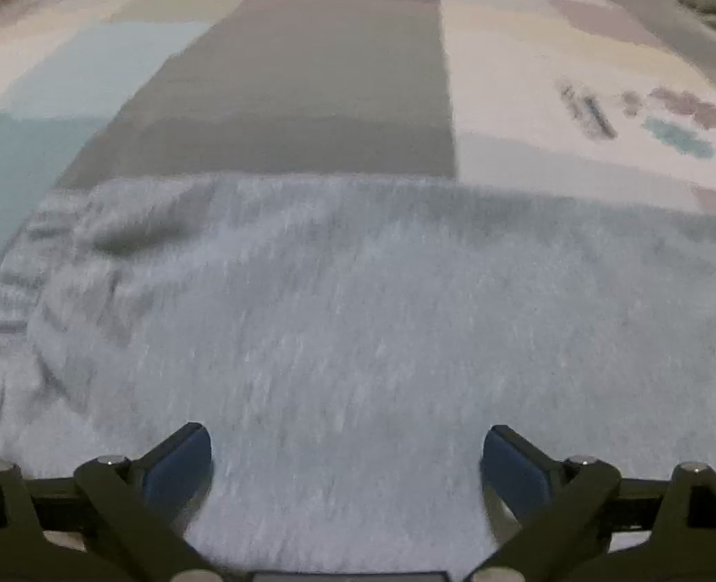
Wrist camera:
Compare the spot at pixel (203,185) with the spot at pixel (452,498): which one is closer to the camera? the spot at pixel (452,498)
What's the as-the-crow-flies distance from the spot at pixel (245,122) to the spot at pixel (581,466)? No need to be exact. 11 inches
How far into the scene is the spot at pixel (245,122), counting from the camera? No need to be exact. 12 inches
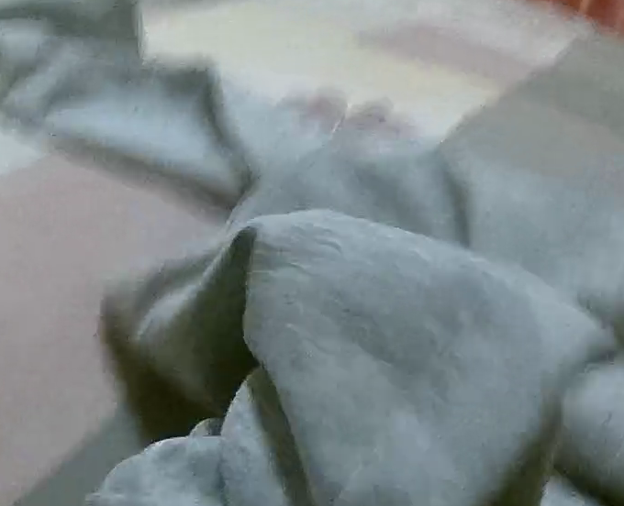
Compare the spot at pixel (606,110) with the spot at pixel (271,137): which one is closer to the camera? the spot at pixel (271,137)
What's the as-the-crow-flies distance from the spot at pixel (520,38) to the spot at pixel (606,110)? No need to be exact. 11 inches
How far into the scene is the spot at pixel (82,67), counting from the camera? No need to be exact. 16 inches
